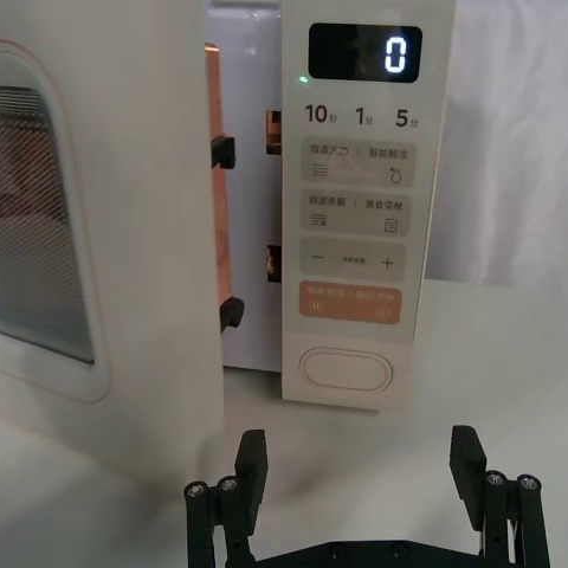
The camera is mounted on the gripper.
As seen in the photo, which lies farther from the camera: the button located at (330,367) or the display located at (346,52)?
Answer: button
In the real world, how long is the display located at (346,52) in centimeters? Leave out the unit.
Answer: 5.2
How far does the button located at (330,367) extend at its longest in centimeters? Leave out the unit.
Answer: 5.8
